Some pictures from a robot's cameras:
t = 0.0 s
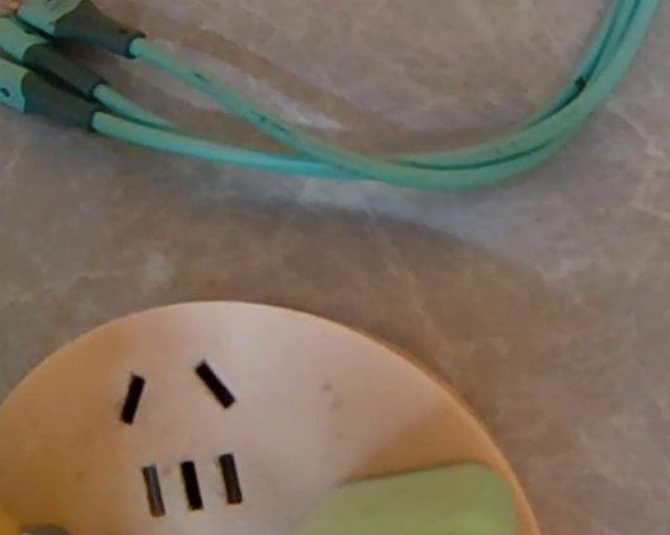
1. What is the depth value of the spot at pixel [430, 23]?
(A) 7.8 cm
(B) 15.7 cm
B
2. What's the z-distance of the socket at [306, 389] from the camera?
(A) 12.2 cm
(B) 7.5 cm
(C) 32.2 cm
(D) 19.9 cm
A
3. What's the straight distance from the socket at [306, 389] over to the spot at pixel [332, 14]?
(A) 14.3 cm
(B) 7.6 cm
B
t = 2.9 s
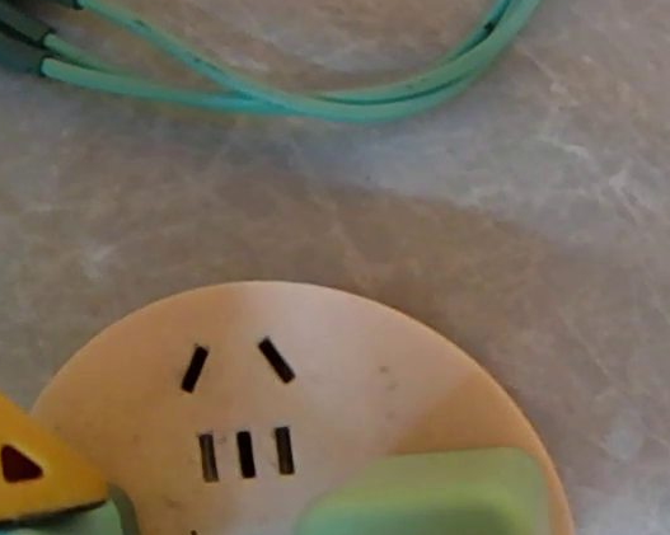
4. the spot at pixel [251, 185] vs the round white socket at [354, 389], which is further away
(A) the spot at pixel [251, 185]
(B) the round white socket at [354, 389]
A
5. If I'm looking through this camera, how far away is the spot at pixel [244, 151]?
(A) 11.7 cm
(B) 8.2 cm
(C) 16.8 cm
C
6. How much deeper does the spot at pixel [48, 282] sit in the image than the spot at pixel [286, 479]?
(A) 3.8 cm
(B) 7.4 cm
A
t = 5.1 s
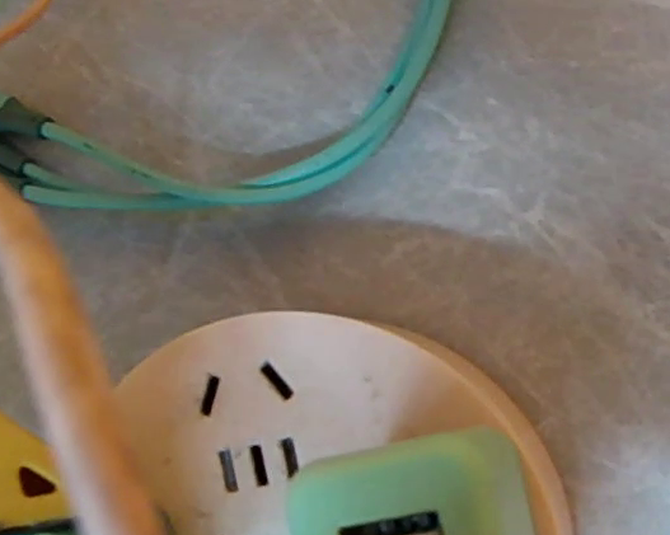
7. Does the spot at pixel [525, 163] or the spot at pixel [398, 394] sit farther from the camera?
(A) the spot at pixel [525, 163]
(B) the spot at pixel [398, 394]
A
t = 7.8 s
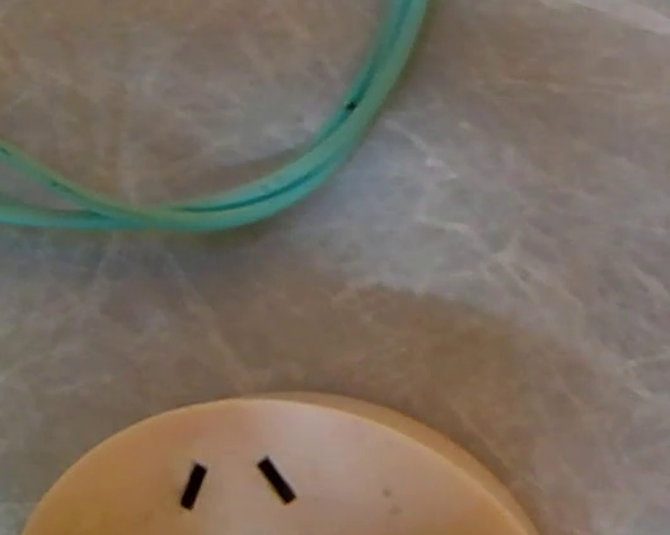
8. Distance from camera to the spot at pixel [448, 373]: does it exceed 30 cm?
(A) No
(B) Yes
A
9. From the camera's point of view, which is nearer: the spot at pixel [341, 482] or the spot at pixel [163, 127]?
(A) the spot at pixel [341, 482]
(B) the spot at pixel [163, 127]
A
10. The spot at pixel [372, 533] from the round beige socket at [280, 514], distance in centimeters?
1.4 cm
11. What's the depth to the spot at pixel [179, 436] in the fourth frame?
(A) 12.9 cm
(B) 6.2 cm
A
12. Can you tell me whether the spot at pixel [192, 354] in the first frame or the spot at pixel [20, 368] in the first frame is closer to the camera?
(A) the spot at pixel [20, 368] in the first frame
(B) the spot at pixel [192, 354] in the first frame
B
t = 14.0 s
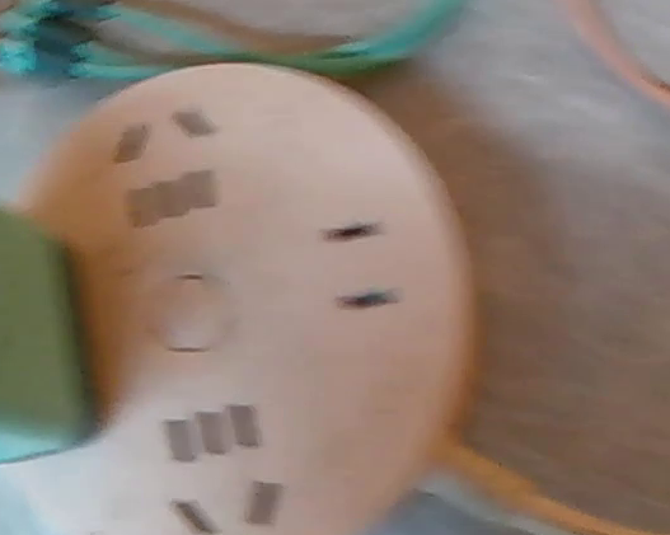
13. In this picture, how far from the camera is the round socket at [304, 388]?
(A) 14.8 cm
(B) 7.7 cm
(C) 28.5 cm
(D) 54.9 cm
A
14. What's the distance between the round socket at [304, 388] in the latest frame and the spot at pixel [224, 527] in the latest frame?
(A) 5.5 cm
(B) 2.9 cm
B
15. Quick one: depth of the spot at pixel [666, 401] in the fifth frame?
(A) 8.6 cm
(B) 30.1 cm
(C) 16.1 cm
C
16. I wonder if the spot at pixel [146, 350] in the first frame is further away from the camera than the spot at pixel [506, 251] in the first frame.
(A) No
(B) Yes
A
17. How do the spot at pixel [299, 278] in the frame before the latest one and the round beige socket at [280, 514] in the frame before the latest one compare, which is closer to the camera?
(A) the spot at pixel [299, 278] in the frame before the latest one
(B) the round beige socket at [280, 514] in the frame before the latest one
B
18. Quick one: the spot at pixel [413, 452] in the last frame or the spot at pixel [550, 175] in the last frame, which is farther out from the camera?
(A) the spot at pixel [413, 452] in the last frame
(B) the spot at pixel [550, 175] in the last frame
B
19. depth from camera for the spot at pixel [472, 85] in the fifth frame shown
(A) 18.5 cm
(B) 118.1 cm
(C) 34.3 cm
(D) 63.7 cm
A
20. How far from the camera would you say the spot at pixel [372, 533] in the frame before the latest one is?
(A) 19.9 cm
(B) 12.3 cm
B
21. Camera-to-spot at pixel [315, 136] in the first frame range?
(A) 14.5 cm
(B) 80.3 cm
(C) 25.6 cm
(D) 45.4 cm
A
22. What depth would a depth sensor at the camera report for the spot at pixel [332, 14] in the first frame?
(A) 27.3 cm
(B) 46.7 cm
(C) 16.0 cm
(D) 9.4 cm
C
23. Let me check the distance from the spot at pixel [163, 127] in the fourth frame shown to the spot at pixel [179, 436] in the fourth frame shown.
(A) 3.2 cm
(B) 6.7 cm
B
